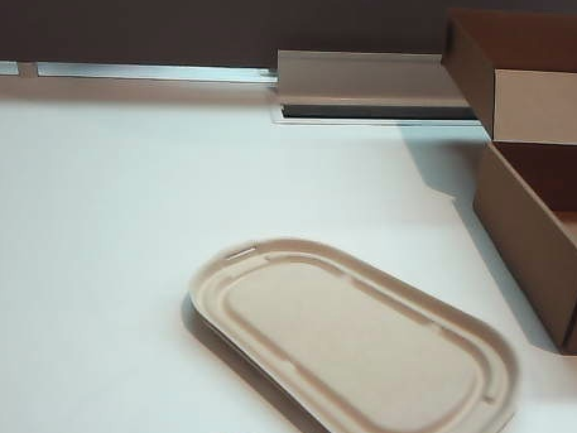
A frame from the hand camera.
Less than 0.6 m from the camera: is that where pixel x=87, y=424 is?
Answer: Yes.
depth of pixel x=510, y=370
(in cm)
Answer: Somewhere near 30.7 cm.
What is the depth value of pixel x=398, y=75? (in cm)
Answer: Roughly 75.1 cm from the viewpoint.
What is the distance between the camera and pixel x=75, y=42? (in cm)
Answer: Close to 73.4 cm.
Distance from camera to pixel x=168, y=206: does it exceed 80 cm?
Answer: No.
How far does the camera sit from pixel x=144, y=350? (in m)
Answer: Roughly 0.324 m.
